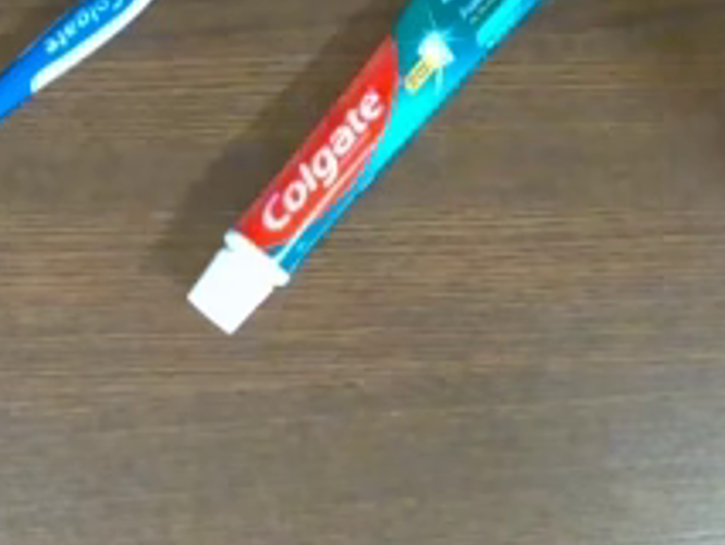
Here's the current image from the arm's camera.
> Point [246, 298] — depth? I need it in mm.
roughly 302 mm
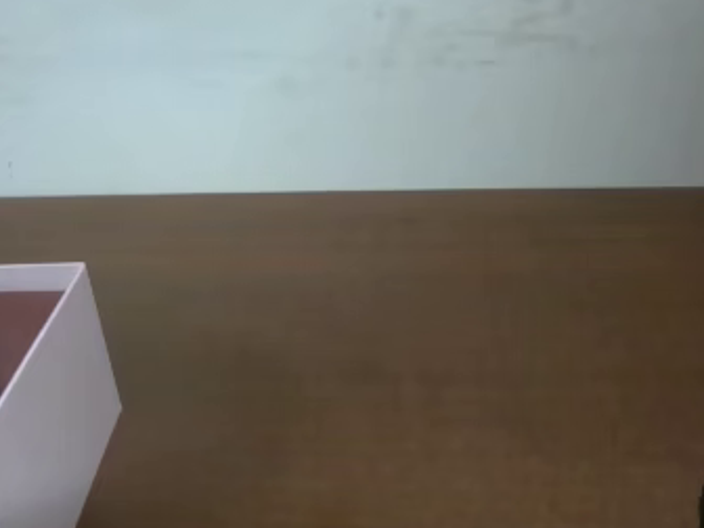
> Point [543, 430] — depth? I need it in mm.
roughly 354 mm
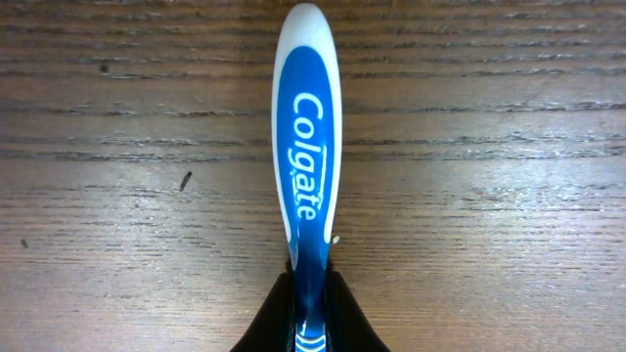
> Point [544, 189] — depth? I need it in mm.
roughly 77 mm
